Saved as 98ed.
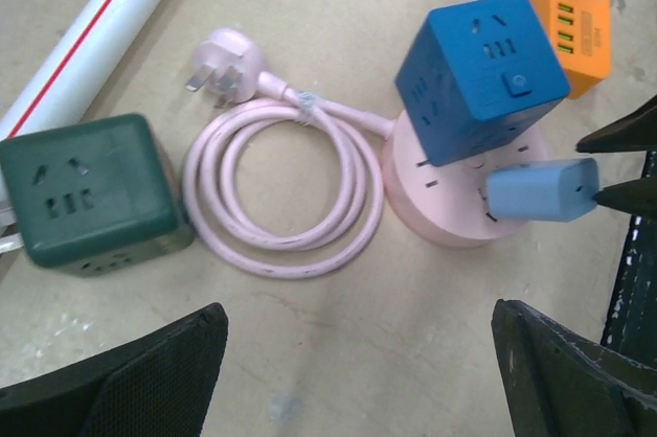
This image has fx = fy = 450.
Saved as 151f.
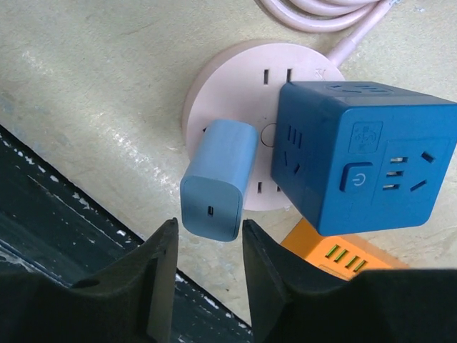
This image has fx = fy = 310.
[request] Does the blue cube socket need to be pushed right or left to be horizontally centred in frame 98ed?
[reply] left
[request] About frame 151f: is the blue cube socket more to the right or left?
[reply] right
